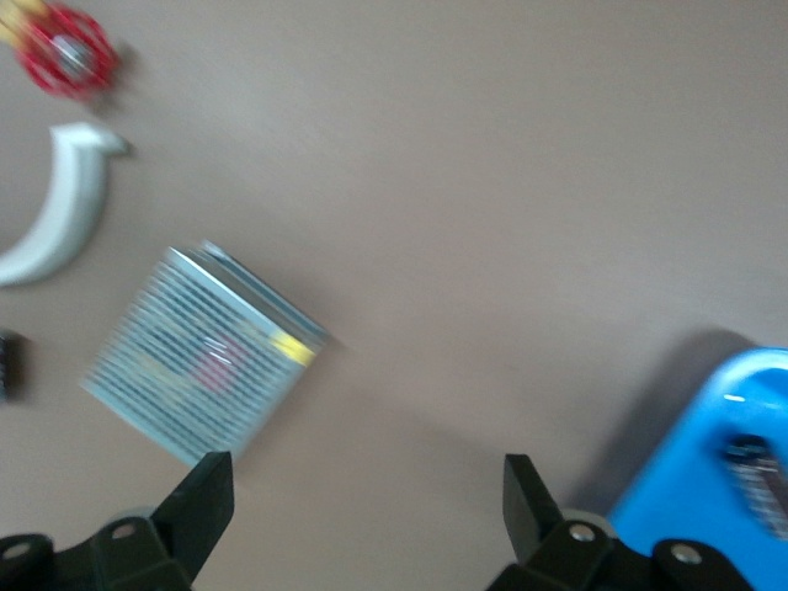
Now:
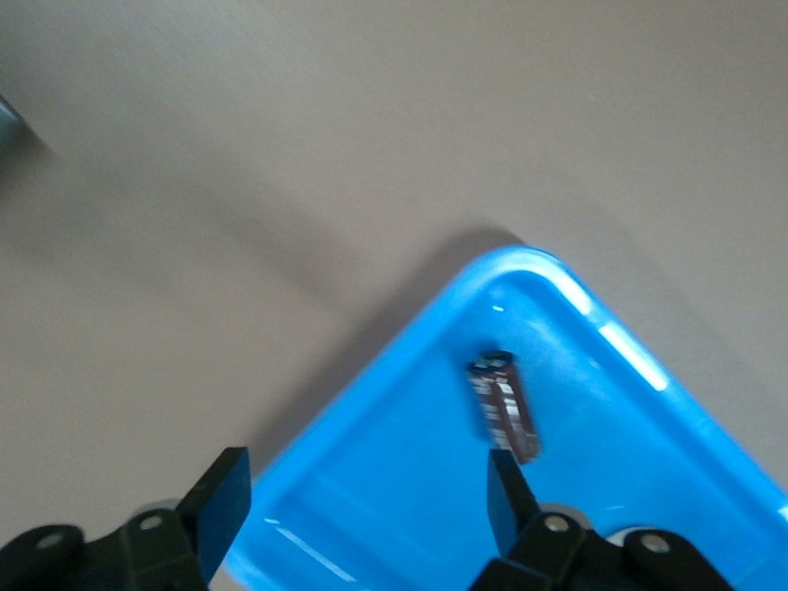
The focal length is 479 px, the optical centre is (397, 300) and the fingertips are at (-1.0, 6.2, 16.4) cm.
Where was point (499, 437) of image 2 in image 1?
[773, 517]
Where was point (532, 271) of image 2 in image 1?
[778, 367]
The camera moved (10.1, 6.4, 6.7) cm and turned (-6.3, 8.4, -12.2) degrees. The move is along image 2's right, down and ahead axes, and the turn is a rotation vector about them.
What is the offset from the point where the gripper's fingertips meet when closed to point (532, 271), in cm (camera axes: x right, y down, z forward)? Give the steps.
Match in image 1: (778, 367)
Lens distortion: small
With the camera's turn undone = (778, 367) rotated by (6.3, -8.4, 12.2) degrees = (656, 374)
Disparity in x = 656 - 532 = 124 px
Pixels from centre = 656 - 397 = 259 px
Depth = (focal length × move right - pixels from centre × move ahead) / disparity = (479 × 10.1 - 259 × 6.7) / 124 = (4837.9 - 1735.3) / 124 = 3102.6 / 124 = 25.0 cm
Right of the camera = (x - centre x) × depth / focal length = (532 - 397) × 25.0 / 479 = 7.0 cm
Down from the camera = (y - centre y) × depth / focal length = (271 - 300) × 25.0 / 479 = -1.5 cm
From the fingertips = (right, down, depth) - fingertips = (7.0, -1.5, 25.0) - (-1.0, 6.2, 16.4) = (8.0, -7.7, 8.6) cm
Between the fingers? no
